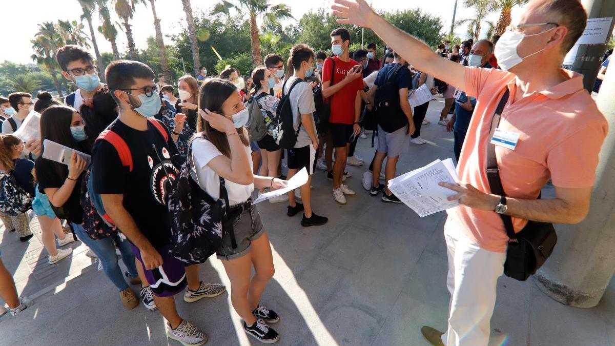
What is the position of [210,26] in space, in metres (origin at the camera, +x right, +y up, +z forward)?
(-8.74, 13.14, 25.86)

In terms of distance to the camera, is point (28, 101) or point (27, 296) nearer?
point (27, 296)

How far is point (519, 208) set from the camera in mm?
1252

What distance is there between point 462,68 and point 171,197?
1828mm

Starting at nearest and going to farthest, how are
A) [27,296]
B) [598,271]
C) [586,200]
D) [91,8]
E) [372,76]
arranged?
1. [586,200]
2. [598,271]
3. [27,296]
4. [372,76]
5. [91,8]

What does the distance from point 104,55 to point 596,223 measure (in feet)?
134

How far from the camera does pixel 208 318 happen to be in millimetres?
2375

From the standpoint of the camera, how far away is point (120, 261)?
332cm

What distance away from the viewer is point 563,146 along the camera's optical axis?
3.64ft

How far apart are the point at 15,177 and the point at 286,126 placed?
325 centimetres

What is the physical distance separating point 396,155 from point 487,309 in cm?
271

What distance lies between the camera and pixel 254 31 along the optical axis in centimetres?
1448

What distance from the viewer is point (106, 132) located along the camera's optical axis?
174 centimetres

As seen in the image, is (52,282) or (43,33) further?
(43,33)

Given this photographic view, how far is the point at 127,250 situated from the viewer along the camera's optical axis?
8.13 feet

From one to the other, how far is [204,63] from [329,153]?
2494 centimetres

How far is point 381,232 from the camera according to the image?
3.37 metres

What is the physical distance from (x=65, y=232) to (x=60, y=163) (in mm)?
2755

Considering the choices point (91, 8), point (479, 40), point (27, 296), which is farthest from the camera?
point (91, 8)

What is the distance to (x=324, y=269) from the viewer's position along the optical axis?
111 inches

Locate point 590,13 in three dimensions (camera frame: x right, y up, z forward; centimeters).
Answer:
(244, 137, 248)

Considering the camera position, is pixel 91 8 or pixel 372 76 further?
pixel 91 8

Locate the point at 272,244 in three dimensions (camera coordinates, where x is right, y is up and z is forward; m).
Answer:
(-0.40, -0.81, 3.27)
